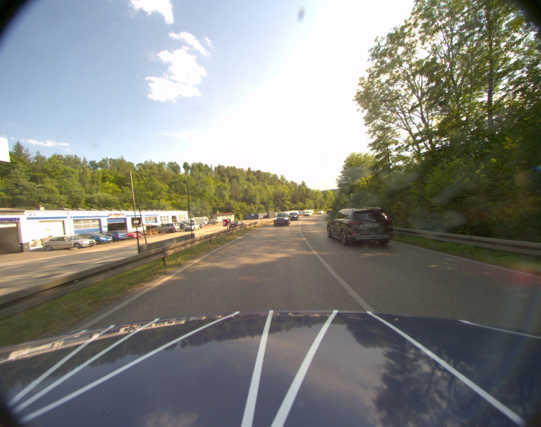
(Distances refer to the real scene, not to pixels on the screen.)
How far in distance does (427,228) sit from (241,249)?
9.14m

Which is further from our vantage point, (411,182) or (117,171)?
(117,171)

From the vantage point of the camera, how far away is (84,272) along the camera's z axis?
927 centimetres

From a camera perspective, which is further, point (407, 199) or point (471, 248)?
point (407, 199)

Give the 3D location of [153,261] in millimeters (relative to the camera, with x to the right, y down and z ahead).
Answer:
(-3378, 1327, 5451)

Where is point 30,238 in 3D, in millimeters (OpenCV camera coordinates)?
(-24664, 2320, 19466)

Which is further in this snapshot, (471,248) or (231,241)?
(231,241)

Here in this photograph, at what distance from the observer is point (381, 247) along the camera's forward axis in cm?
608

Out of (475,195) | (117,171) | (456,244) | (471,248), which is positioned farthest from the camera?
(117,171)

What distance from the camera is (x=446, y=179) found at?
31.4 ft

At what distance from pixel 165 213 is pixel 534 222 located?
49.4 metres

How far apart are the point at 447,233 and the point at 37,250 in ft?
113

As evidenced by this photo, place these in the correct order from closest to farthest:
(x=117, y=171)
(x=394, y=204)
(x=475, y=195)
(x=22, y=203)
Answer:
(x=475, y=195) < (x=394, y=204) < (x=22, y=203) < (x=117, y=171)

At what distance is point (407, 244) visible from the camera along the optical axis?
6.19 meters

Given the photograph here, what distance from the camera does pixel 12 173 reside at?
183ft

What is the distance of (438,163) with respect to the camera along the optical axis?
1219 centimetres

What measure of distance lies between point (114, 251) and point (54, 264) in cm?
387

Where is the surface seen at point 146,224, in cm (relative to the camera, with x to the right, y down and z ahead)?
(-2232, 157, 3382)

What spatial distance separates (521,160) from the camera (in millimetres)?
6491

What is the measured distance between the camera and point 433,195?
833 centimetres

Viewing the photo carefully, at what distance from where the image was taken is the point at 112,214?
29.3 metres

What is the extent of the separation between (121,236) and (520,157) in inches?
1330

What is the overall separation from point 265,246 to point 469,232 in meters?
8.48
